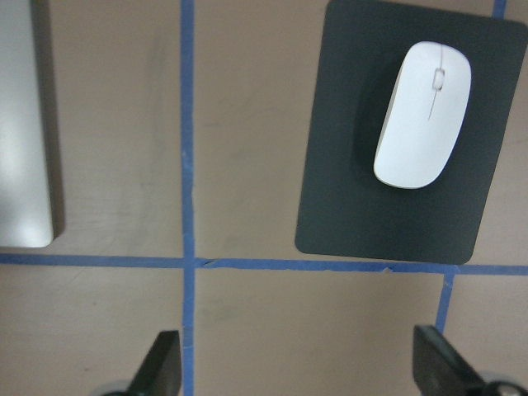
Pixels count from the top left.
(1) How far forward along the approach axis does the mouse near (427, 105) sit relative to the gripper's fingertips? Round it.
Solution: About 14 cm along the axis.
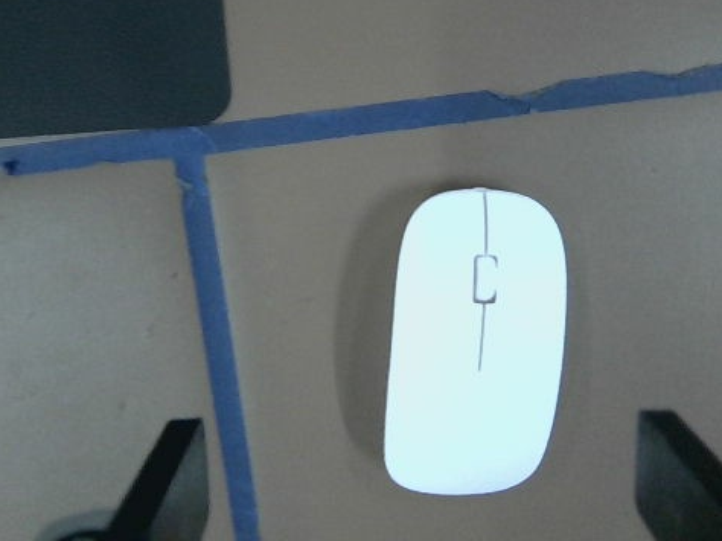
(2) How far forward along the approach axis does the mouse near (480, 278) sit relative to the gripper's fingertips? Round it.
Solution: About 7 cm along the axis.
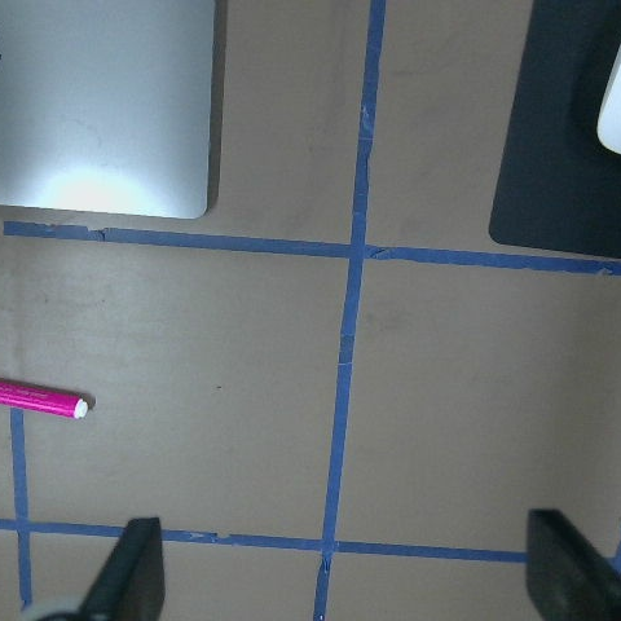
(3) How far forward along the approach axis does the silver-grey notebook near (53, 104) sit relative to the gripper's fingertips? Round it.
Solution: About 25 cm along the axis.
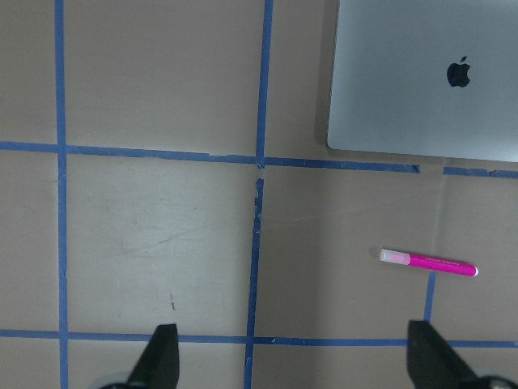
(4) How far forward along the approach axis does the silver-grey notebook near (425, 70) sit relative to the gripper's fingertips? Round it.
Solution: About 31 cm along the axis.
